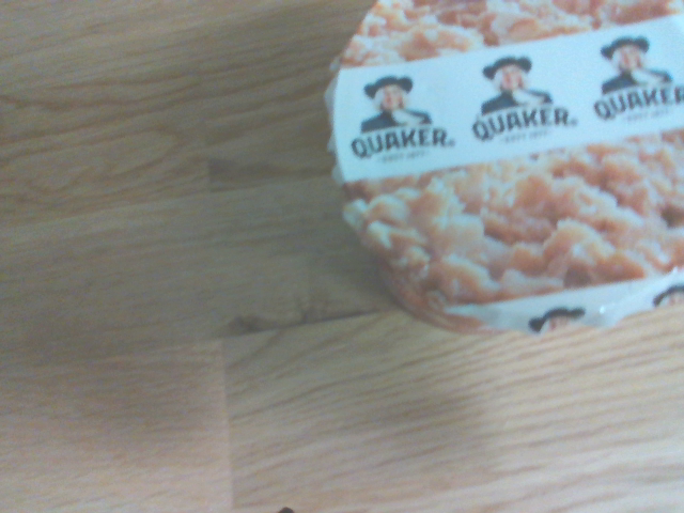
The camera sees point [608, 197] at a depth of 5.7in.
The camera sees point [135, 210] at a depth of 9.0in.
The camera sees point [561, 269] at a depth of 5.5in.
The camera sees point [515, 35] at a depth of 6.1in.
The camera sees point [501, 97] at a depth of 6.0in.
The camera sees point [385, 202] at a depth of 5.7in.
